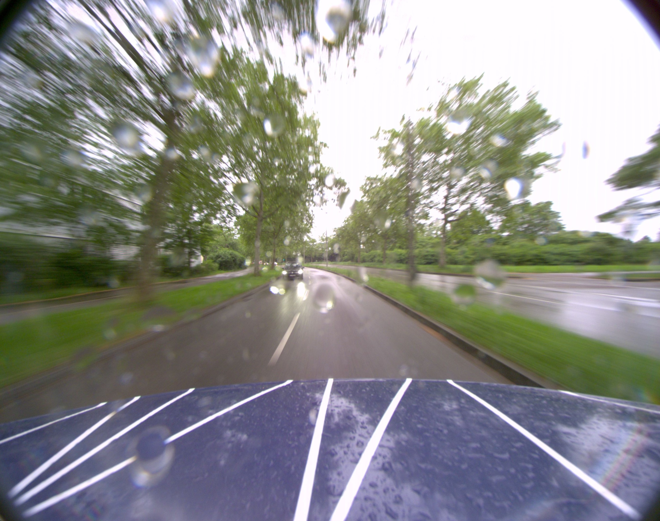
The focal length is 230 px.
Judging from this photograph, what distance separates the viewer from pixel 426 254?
146 feet

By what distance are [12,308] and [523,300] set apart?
1889 centimetres

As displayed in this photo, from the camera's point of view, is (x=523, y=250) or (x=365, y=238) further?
(x=365, y=238)

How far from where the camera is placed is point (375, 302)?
878cm

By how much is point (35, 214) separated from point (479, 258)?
43.2 metres

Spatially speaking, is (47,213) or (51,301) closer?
(51,301)

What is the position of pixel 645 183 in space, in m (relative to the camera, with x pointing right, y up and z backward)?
(22.75, 5.74, -16.77)

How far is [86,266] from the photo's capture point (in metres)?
12.4

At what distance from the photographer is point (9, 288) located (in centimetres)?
933

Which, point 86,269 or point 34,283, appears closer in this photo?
point 34,283

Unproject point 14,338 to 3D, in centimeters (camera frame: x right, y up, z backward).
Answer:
(-643, -153, -471)

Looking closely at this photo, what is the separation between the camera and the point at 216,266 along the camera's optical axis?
30895 mm

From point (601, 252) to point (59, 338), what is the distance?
4292cm

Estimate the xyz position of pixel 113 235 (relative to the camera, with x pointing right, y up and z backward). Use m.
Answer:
(-13.74, 1.72, -14.60)

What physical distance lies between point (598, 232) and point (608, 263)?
11.7 metres

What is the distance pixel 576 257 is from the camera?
27.3 meters

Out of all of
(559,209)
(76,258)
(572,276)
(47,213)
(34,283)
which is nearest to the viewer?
(34,283)

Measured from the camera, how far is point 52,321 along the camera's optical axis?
5.82 m

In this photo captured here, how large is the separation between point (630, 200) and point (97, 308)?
32.7 metres

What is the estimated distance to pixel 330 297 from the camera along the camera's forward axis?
10.6 meters

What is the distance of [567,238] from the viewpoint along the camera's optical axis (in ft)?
114

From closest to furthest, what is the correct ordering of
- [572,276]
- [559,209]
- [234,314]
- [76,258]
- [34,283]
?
[234,314]
[34,283]
[76,258]
[572,276]
[559,209]

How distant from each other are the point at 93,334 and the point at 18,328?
81.3 inches
